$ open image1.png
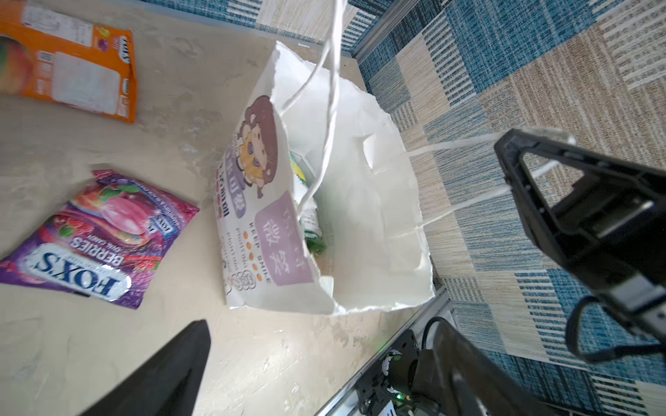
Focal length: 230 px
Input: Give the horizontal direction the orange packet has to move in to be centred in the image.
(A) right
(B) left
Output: A
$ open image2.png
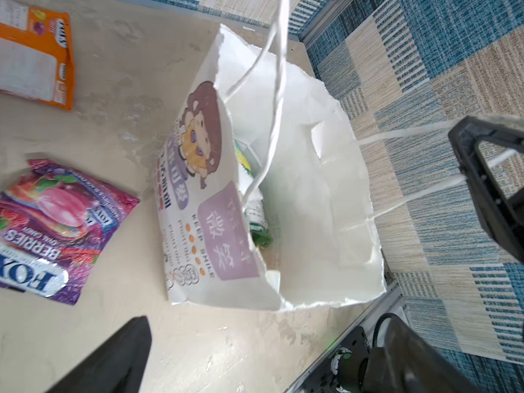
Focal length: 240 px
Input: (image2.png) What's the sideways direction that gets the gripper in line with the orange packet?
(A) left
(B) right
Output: A
